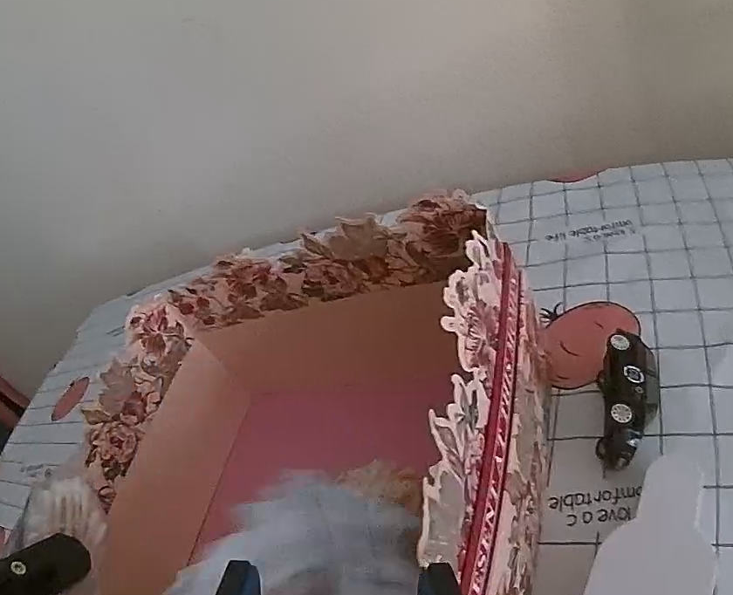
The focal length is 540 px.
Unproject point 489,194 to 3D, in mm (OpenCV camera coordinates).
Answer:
(110, -97, 472)

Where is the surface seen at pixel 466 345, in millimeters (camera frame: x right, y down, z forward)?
(35, 16, 183)

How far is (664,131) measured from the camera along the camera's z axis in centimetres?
43.8

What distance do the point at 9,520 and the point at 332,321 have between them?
436 millimetres

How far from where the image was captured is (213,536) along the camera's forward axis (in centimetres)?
31.2

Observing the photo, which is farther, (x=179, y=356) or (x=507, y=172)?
(x=507, y=172)

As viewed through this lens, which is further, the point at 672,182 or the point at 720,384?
the point at 672,182

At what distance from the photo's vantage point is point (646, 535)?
0.610 ft

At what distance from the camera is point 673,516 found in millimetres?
186

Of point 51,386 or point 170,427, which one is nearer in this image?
point 170,427

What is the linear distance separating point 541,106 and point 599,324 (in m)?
0.254

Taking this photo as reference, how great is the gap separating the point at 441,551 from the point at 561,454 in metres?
0.144

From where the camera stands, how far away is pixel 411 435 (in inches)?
11.76

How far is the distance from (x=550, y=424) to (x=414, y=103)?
1.142ft

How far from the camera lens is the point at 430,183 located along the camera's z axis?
554 mm

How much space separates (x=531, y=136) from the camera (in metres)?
0.489

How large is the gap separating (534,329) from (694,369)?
0.098 meters

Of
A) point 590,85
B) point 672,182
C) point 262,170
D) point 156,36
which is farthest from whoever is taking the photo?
point 262,170

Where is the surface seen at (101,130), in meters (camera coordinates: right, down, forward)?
(-0.326, -0.231, 0.605)

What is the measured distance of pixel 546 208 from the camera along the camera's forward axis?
0.418m

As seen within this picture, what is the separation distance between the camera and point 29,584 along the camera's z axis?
0.139 m

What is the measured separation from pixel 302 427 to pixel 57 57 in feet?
1.824

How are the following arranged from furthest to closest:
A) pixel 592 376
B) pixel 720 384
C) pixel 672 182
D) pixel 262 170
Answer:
pixel 262 170
pixel 672 182
pixel 592 376
pixel 720 384
